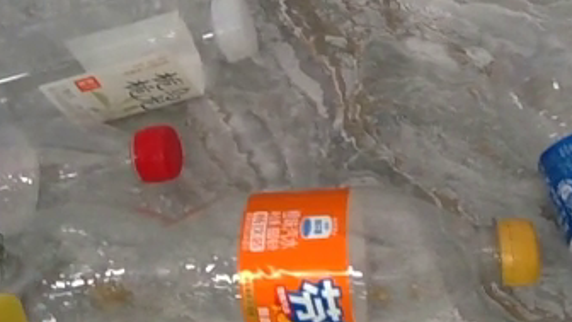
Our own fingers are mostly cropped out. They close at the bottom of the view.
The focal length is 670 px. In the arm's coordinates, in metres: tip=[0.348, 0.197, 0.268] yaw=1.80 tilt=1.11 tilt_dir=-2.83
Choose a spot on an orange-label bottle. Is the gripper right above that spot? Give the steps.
Orange-label bottle: at (295, 264)
Where the gripper would land: below the picture
Offset right in the picture ~ -0.054 m
Offset up in the picture ~ 0.080 m
Picture right, in the arm's axes = (cos(yaw), sin(yaw)) = (cos(1.80), sin(1.80)) = (-0.227, 0.974)
Picture up, in the arm's axes = (-sin(yaw), cos(yaw)) = (-0.974, -0.227)
Move = offset right * picture right + offset up * picture up = -0.054 * (-0.227, 0.974) + 0.080 * (-0.974, -0.227) = (-0.066, -0.071) m
New position = tip + move = (0.348, 0.197) + (-0.066, -0.071) = (0.282, 0.126) m
Length of the move = sqrt((-0.066)**2 + (-0.071)**2) = 0.097 m
Lined up (within 0.02 m)? 0.097 >= 0.02, so no
